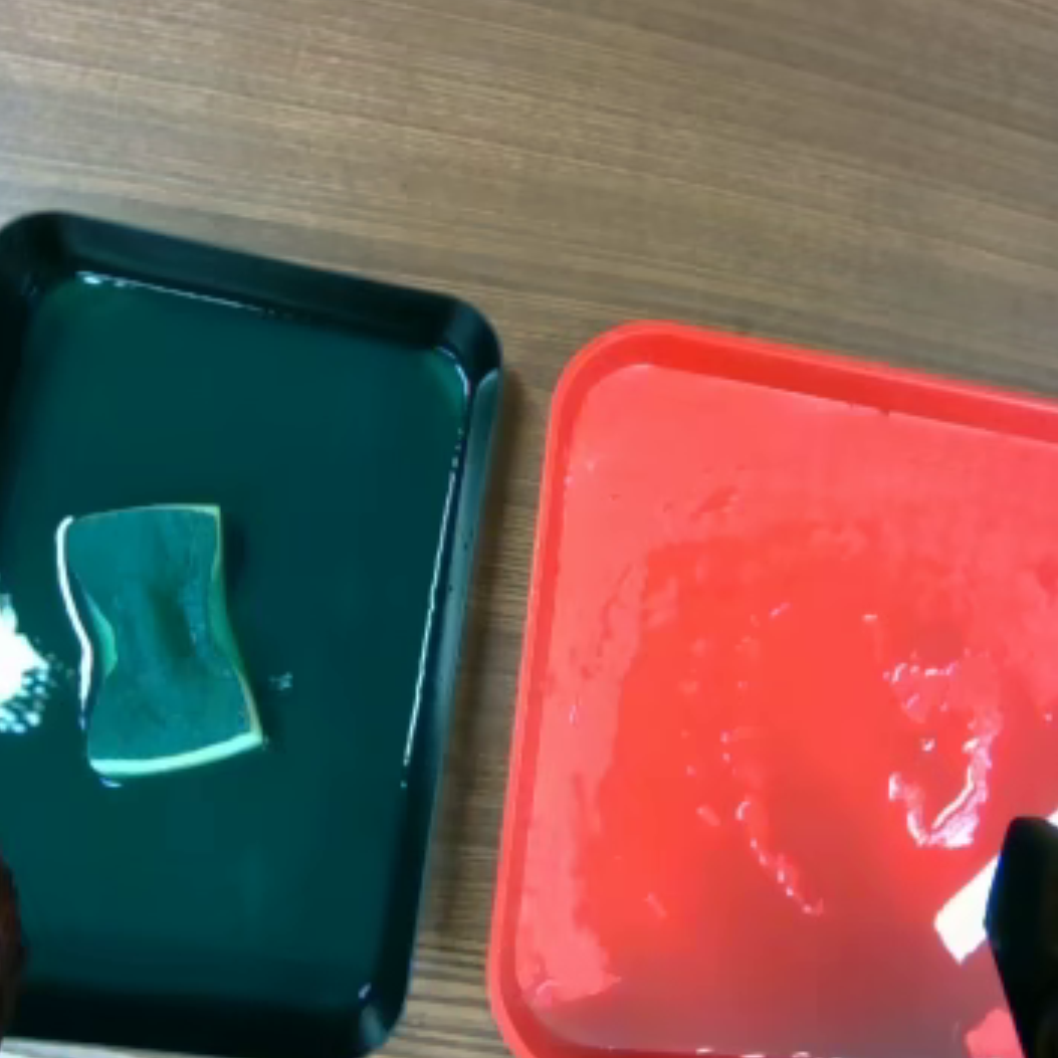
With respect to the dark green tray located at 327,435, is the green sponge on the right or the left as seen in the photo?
left

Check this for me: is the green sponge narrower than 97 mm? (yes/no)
yes

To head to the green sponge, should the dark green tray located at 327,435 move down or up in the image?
down

